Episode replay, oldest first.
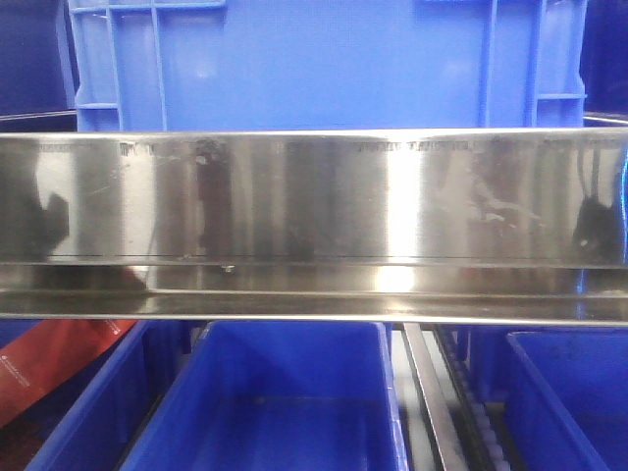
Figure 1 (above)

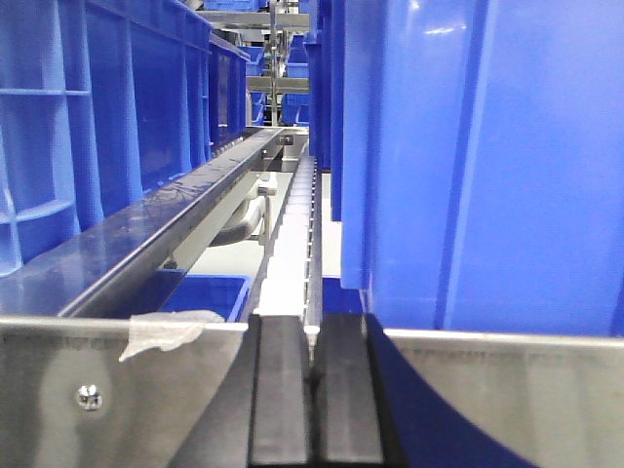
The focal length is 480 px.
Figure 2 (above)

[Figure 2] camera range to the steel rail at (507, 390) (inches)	7.1
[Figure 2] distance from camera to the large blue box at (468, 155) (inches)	6.8
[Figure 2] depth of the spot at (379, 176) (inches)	7.2
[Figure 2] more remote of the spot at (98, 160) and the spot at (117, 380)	spot at (98, 160)
